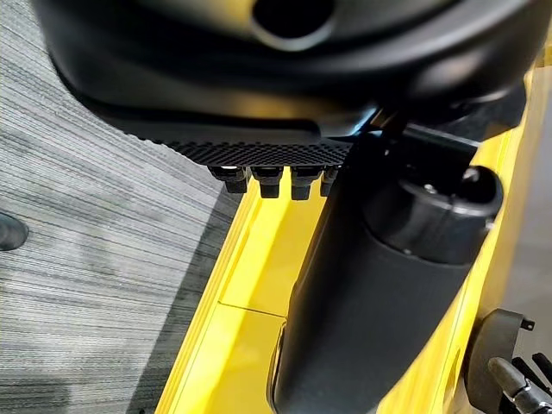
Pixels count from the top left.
Which is closer to where the photo was taken from, the spot at pixel (21, 200) or the spot at pixel (210, 191)? Answer in a sentence.
Comparing the spot at pixel (21, 200) with the spot at pixel (210, 191), the nearer to the camera is the spot at pixel (21, 200).
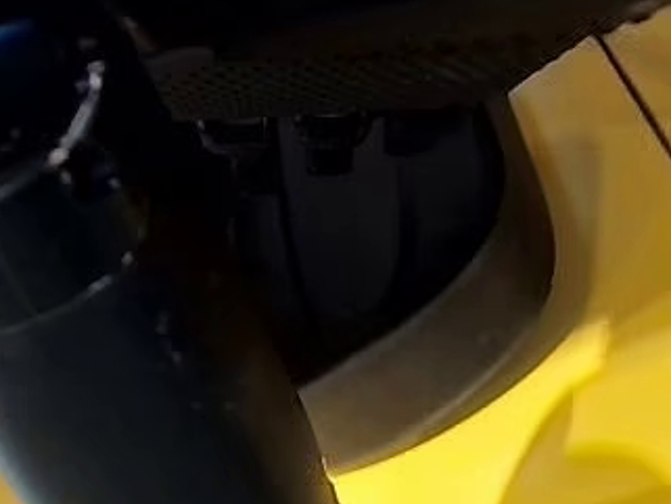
Which is closer to where the photo was taken from, the spot at pixel (210, 484) or the spot at pixel (377, 337)? Answer in a sentence.
Comparing the spot at pixel (210, 484) with the spot at pixel (377, 337), the nearer to the camera is the spot at pixel (210, 484).
